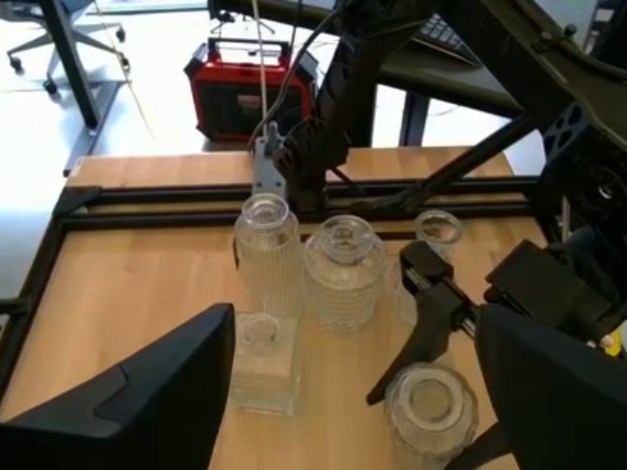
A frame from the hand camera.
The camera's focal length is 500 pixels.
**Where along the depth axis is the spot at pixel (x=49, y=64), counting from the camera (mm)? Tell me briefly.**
The camera sees the spot at pixel (x=49, y=64) at a depth of 2552mm.

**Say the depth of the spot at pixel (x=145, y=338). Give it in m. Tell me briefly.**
From the viewpoint of this photo, the spot at pixel (x=145, y=338) is 0.610m away.

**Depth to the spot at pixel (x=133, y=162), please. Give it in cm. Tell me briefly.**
In camera coordinates, the spot at pixel (x=133, y=162) has a depth of 83.7cm.

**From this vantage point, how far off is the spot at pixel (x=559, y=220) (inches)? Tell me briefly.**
The spot at pixel (x=559, y=220) sits 28.6in from the camera.

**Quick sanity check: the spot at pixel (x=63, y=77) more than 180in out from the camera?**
Nope

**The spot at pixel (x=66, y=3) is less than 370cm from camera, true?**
Yep

